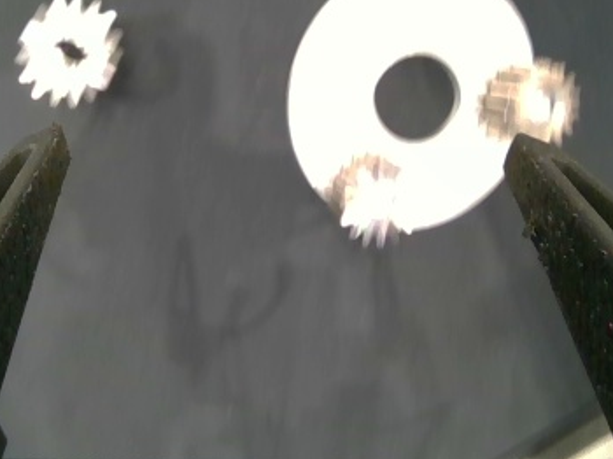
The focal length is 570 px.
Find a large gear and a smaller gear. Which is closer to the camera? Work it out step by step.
Large gear: at (70, 53), depth: about 25.4 cm
Smaller gear: at (529, 100), depth: about 28.1 cm
Compare the depths: 25.4 < 28.1
Closer to the camera: large gear
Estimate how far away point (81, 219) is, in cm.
28.9
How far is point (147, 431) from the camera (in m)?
0.320
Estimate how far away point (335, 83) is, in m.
0.289
